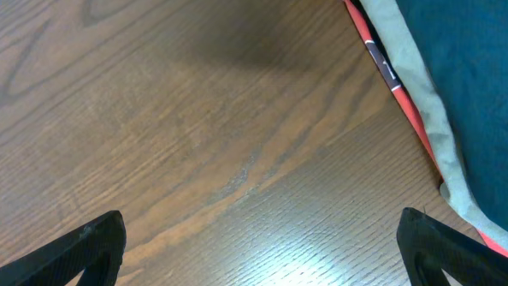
Operator: From the fingertips, how would one move along the gripper's axes to arrive at the navy garment seen at 475,72? Reply in plain English.
Robot: To bring the fingertips to the navy garment seen at 475,72, the gripper must move 0.151 m to the right, 0.028 m up and 0.121 m forward.
